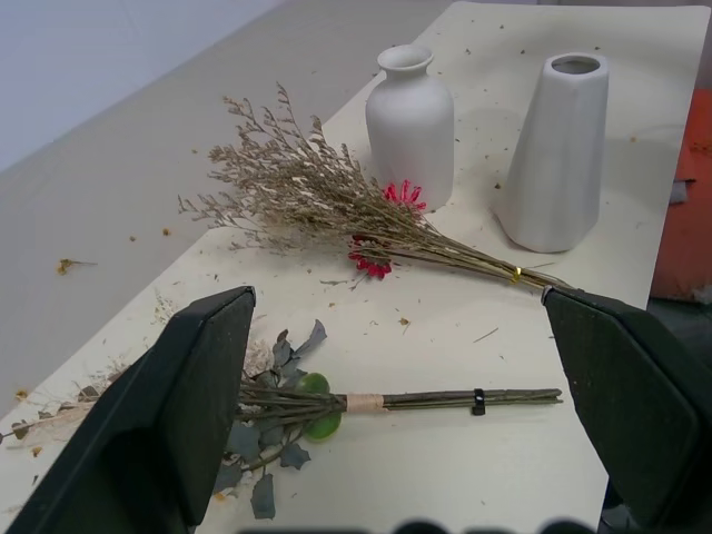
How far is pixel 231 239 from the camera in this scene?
41.6 centimetres

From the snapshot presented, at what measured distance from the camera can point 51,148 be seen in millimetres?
608

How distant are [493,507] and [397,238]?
0.196 m

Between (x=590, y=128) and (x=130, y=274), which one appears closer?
(x=590, y=128)

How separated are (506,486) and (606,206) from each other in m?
0.251

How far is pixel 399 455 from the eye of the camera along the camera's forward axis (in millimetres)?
268

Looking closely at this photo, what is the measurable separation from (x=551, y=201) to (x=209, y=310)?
1.004 feet

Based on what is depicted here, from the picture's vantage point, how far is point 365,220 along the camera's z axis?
344 millimetres

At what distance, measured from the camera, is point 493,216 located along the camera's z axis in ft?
1.257

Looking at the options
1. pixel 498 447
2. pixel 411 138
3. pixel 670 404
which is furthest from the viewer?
pixel 411 138

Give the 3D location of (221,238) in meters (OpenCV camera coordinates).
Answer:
(-0.127, -0.029, 0.420)

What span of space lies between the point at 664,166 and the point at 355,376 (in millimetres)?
337

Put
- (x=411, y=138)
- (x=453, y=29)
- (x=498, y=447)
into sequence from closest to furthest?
(x=498, y=447), (x=411, y=138), (x=453, y=29)

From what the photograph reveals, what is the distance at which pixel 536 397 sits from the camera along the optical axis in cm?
27.4

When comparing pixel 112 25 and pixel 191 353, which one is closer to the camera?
pixel 191 353

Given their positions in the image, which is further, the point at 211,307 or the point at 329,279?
the point at 329,279

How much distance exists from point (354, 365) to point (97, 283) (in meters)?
0.267

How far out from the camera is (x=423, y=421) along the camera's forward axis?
0.915 feet

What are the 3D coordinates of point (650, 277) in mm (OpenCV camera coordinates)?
(217, 6, 320)

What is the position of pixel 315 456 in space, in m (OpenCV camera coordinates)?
(-0.025, 0.118, 0.275)

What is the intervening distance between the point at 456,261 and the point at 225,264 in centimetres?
20.3

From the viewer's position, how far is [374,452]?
0.890 feet

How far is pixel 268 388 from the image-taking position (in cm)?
28.5
